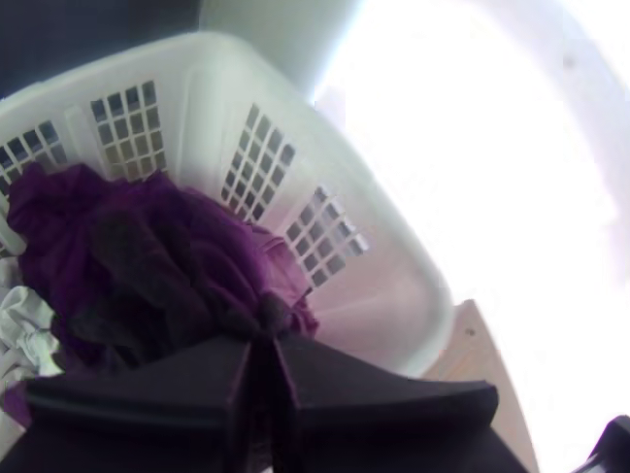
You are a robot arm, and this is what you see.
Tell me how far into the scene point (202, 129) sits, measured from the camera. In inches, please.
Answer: 15.9
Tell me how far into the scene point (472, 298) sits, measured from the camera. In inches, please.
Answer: 12.5
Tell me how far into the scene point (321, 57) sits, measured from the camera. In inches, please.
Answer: 23.0
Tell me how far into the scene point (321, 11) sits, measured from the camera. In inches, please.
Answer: 20.5
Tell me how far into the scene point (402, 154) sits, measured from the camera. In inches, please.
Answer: 22.3
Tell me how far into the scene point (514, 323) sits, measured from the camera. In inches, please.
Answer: 20.5
